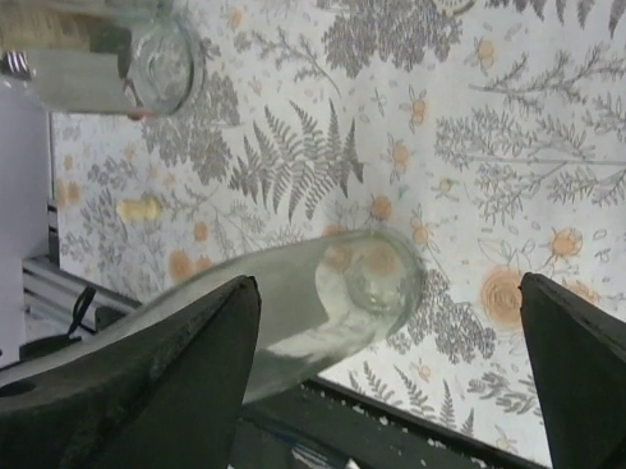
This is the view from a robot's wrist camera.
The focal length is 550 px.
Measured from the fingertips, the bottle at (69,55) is 40.2 cm away.
